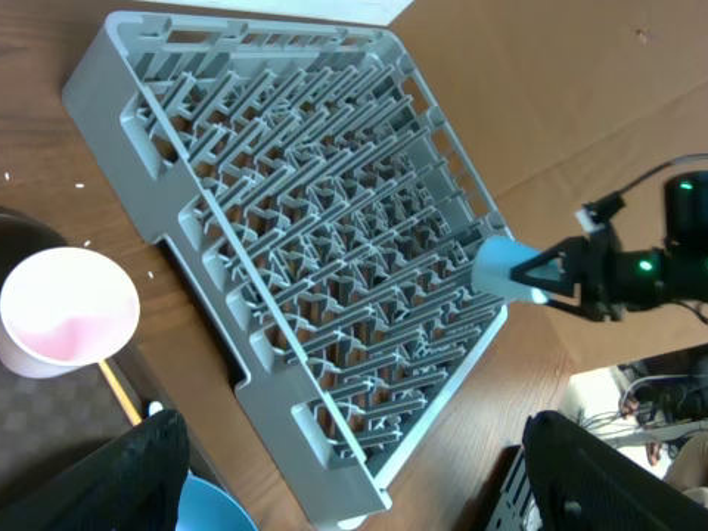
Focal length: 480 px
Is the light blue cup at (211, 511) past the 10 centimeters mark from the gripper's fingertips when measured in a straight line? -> yes
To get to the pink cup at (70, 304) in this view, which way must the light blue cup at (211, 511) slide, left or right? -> left
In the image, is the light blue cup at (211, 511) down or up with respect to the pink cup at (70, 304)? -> down
